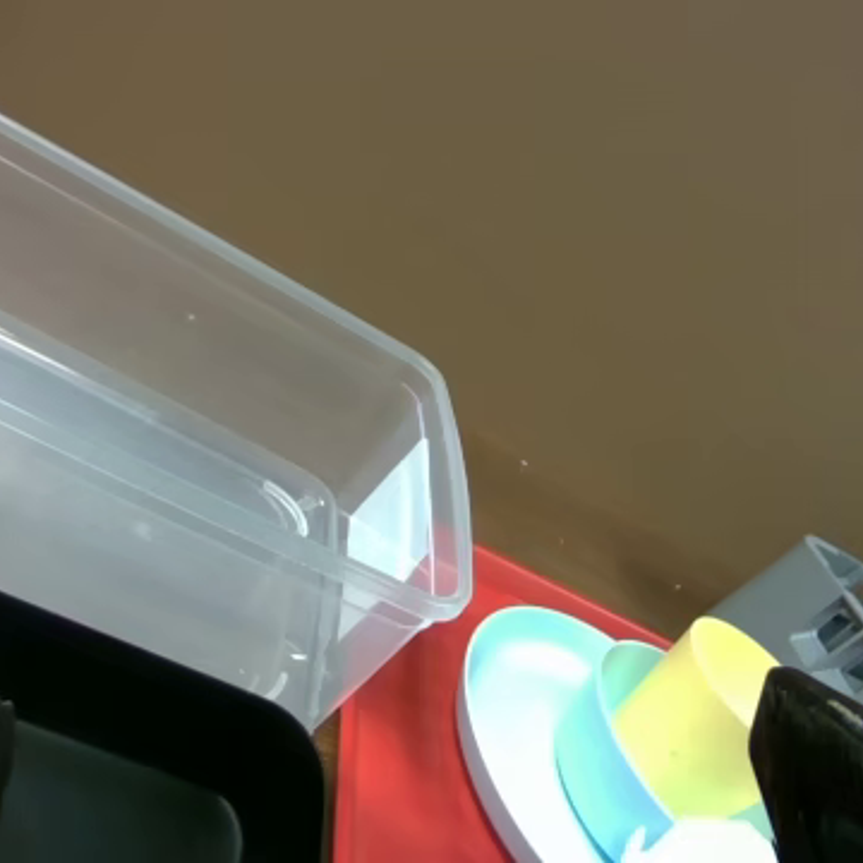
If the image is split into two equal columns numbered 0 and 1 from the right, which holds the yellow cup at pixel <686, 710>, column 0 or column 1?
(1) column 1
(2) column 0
(2)
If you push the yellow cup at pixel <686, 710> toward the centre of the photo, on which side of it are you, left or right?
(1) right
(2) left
(1)
